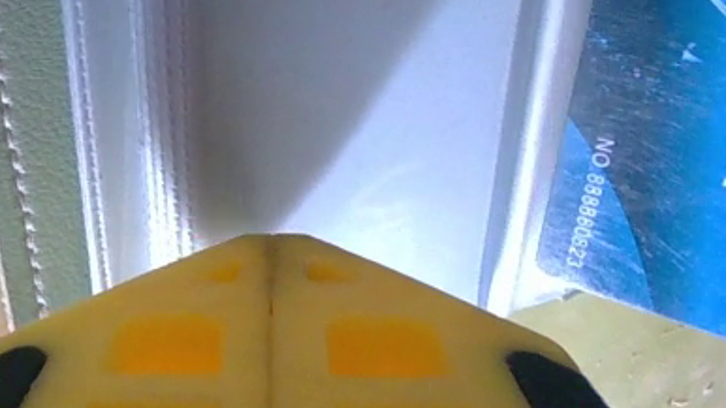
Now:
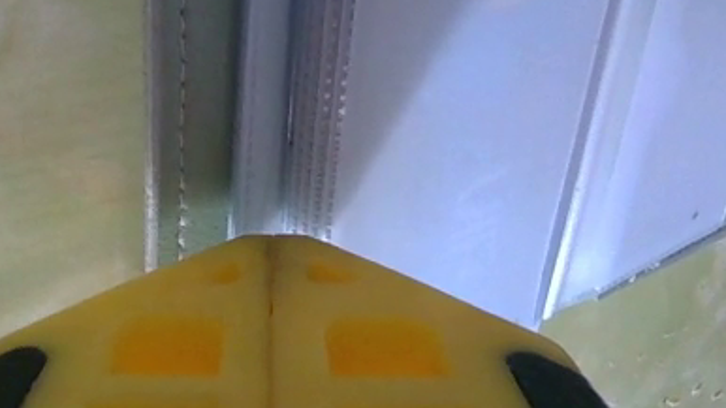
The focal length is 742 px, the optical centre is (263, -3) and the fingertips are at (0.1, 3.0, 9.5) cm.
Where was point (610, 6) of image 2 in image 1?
out of view
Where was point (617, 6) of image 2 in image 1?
out of view
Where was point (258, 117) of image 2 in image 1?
[97, 116]
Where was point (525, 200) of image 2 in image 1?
[445, 199]
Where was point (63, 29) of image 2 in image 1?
out of view
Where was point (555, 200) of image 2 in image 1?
[484, 198]
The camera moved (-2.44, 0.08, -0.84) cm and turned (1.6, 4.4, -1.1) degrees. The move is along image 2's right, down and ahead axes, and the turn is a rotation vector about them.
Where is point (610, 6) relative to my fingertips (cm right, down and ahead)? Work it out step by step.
In image 1: out of view, so can't triangulate
Depth by eye ≈ 11.5 cm
Right of the camera = (x - centre x) · depth / focal length = (610 - 263) · 11.5 / 742 = 5.4 cm
Down from the camera = (y - centre y) · depth / focal length = (6 - (-3)) · 11.5 / 742 = 0.1 cm
Offset = (right, down, depth) - fingertips = (5.4, 0.1, 11.5) - (0.1, 3.0, 9.5) = (5.3, -2.9, 2.0) cm
Is that point where the fingertips would close? no
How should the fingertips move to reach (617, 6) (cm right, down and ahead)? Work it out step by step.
In image 1: out of view, so can't triangulate
Depth by eye ≈ 11.7 cm
Right of the camera = (x - centre x) · depth / focal length = (617 - 263) · 11.7 / 742 = 5.6 cm
Down from the camera = (y - centre y) · depth / focal length = (6 - (-3)) · 11.7 / 742 = 0.1 cm
Offset = (right, down, depth) - fingertips = (5.6, 0.1, 11.7) - (0.1, 3.0, 9.5) = (5.5, -2.9, 2.2) cm
Is that point where the fingertips would close? no
